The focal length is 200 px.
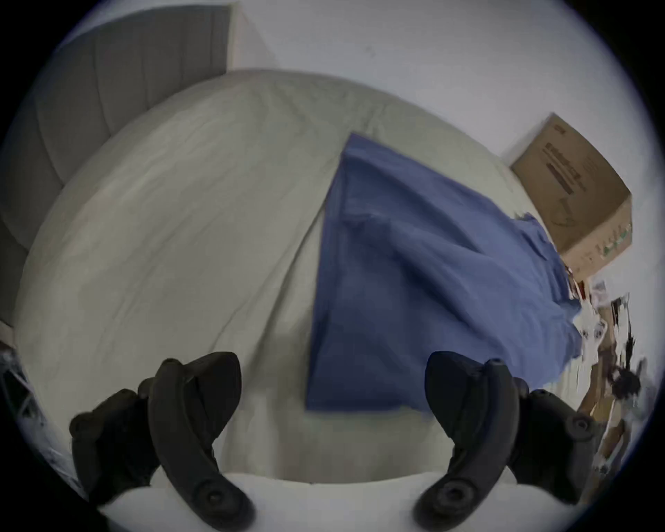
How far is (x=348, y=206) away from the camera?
0.181m

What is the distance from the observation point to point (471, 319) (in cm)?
15.2

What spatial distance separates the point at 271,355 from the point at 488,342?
7.86 inches

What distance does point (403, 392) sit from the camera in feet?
0.378

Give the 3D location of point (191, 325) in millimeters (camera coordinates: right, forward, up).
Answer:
(-91, 101, -38)

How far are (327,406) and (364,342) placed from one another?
0.162 ft

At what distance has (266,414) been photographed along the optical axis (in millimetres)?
90

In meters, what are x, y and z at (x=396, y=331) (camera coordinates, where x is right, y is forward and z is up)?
(0.046, 0.135, -0.048)

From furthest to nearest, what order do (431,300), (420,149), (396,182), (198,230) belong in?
(420,149) → (396,182) → (431,300) → (198,230)

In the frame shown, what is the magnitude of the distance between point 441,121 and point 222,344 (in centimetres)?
96.0

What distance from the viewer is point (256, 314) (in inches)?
4.60

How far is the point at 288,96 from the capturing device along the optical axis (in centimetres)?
31.6

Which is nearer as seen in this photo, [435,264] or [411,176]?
[435,264]

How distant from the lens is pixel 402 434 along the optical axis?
100 mm

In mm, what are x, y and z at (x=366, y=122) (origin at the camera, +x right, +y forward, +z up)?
(65, 312, 279)

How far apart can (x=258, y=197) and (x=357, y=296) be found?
120mm

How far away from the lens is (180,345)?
93mm

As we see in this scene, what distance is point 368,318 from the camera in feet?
0.441

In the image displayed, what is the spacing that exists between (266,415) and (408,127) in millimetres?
544

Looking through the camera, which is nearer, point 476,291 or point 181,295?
point 181,295

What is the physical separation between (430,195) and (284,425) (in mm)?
280

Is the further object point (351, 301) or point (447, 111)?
point (447, 111)

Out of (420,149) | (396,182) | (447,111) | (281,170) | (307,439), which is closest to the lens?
(307,439)
